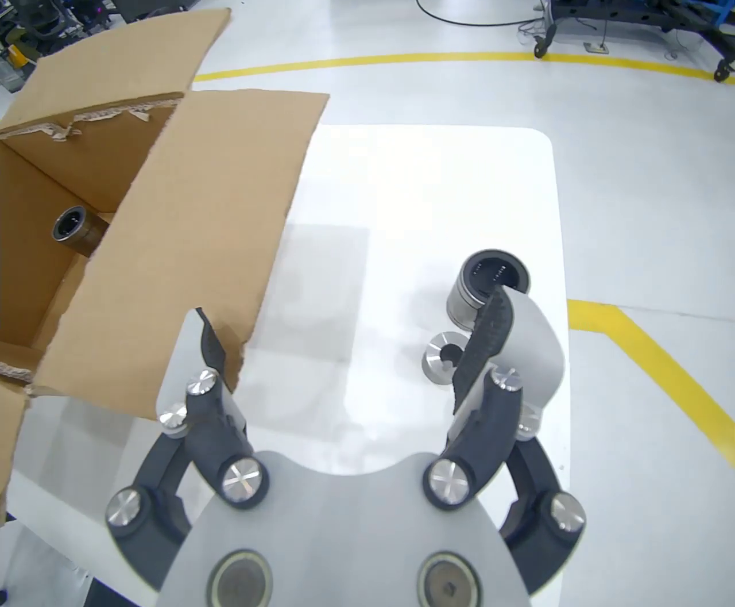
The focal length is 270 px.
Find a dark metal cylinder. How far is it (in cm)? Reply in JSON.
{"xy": [71, 226], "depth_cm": 31.1}
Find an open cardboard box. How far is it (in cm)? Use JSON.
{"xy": [189, 219], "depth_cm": 15.2}
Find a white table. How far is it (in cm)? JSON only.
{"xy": [429, 189], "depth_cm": 33.1}
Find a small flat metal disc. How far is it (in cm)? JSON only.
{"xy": [441, 356], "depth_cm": 21.4}
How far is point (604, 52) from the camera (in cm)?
129.5
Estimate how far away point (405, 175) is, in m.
0.35
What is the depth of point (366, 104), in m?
1.38
